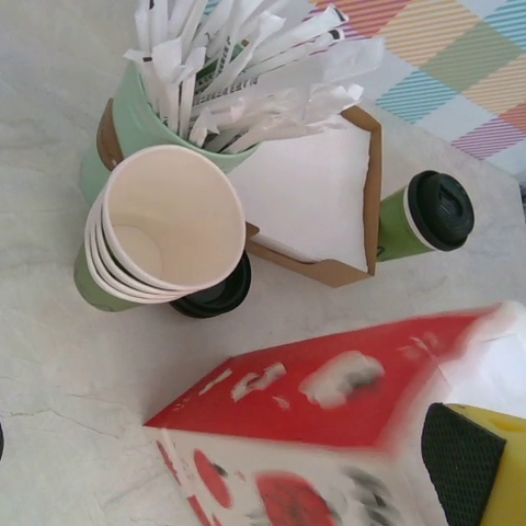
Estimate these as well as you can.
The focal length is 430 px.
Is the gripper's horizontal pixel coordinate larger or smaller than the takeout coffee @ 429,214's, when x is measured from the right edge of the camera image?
larger
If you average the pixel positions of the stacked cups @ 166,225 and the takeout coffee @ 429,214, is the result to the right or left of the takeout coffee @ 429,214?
left
